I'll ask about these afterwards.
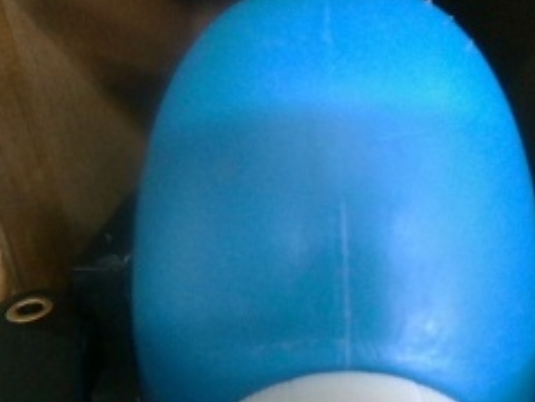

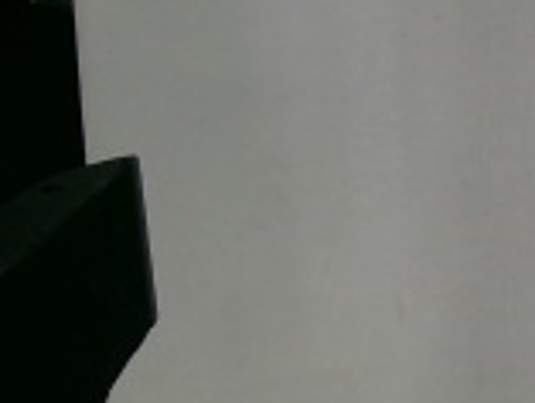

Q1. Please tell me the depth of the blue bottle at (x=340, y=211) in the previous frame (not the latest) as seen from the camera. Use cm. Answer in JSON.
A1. {"value_cm": 5.3}

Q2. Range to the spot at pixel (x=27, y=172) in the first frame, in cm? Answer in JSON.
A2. {"value_cm": 7.5}

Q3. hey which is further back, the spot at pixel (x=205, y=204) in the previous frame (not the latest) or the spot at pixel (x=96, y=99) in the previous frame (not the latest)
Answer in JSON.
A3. {"value": "spot at pixel (x=96, y=99) in the previous frame (not the latest)"}

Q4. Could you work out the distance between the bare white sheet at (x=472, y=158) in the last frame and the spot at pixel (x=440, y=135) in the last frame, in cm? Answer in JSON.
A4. {"value_cm": 1.5}

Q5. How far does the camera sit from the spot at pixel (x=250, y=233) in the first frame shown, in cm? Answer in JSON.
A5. {"value_cm": 5.4}

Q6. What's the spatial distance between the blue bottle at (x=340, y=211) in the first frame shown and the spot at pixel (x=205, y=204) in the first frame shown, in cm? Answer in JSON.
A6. {"value_cm": 1.5}

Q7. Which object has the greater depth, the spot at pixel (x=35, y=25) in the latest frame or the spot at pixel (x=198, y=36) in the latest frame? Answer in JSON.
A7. {"value": "spot at pixel (x=35, y=25) in the latest frame"}

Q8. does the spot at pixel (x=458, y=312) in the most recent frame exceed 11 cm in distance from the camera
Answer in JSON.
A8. {"value": true}

